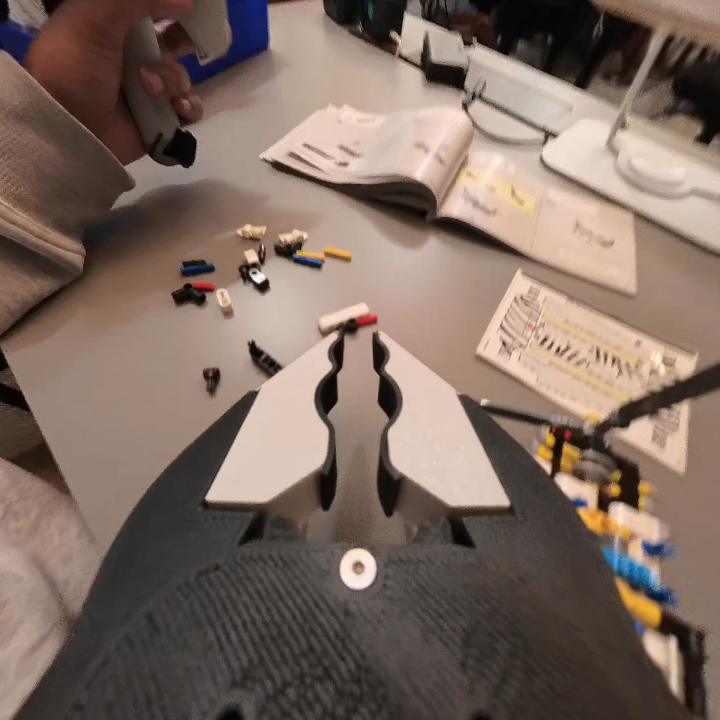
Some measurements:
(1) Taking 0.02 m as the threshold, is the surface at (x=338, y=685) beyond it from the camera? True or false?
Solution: True
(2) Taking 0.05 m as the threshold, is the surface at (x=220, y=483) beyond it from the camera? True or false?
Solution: True
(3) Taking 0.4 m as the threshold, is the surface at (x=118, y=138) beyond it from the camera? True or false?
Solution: False
